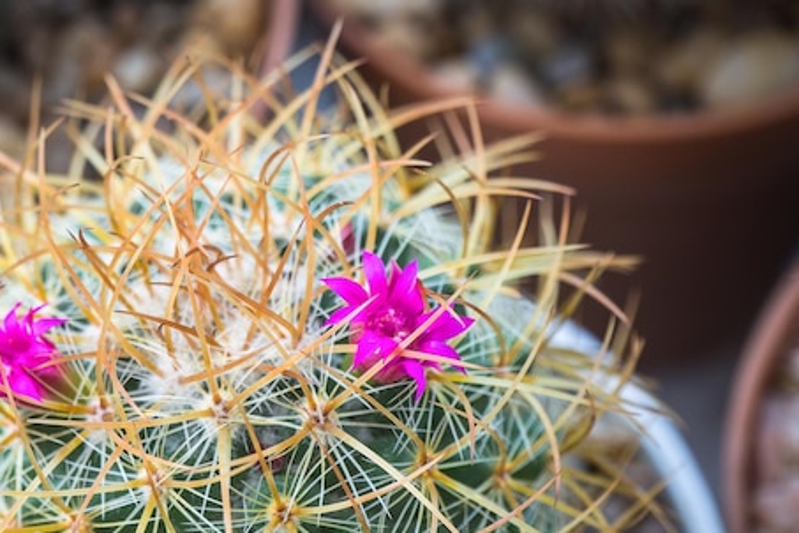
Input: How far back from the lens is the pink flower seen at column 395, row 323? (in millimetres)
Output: 179
